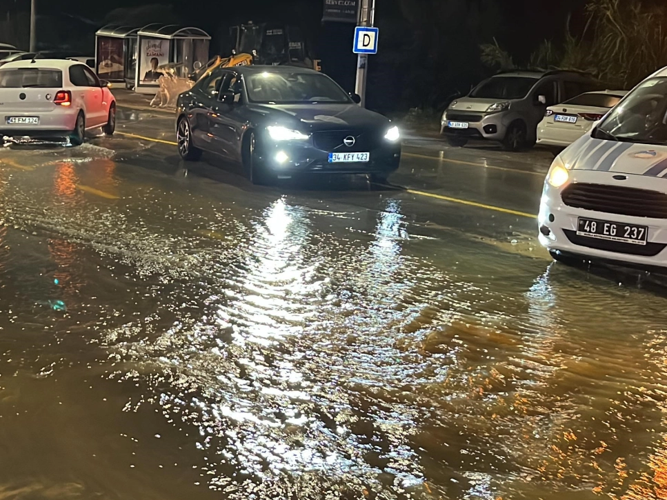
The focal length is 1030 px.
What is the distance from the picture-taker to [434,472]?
4769 millimetres

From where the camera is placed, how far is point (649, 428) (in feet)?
17.9

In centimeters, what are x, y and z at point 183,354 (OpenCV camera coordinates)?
(-91, 63, 626)

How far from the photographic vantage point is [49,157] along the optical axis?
52.2ft

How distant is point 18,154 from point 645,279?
10539 mm

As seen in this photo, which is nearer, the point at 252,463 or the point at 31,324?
the point at 252,463

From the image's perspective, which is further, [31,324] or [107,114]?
[107,114]

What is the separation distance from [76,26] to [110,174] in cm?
5735

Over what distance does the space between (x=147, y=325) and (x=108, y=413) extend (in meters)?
1.62

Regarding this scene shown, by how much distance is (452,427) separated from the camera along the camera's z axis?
530 cm

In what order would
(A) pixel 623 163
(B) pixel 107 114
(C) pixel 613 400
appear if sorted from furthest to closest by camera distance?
1. (B) pixel 107 114
2. (A) pixel 623 163
3. (C) pixel 613 400

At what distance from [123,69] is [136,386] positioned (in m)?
34.5

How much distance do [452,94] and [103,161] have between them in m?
18.6

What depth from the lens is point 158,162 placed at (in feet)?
51.4

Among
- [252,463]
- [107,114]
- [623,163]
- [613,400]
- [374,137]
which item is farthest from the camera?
[107,114]

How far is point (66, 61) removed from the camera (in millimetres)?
18289

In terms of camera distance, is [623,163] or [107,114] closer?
[623,163]

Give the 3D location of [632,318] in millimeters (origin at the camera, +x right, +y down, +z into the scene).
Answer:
(2163, 498, 7675)

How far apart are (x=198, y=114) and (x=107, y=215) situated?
4.99m

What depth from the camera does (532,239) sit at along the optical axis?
1069 cm

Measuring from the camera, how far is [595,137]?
9.56 metres

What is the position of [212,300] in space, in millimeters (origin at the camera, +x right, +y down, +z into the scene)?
(-888, 368, 7514)

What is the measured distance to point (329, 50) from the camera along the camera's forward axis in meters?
41.1
